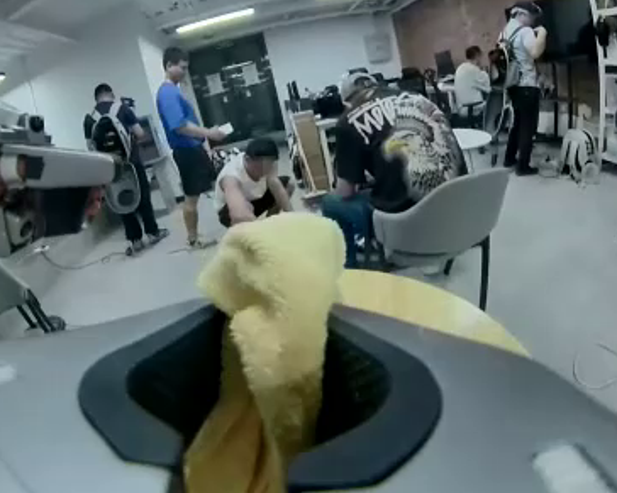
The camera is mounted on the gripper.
Which one is deeper in the image, point (341,27) or point (70,199)?
=> point (341,27)
Is the separation between point (153,285) and the camera under 1.1 meters? (Y/N)
=> N
Depth estimate for point (343,117), please.
=> 0.90 meters
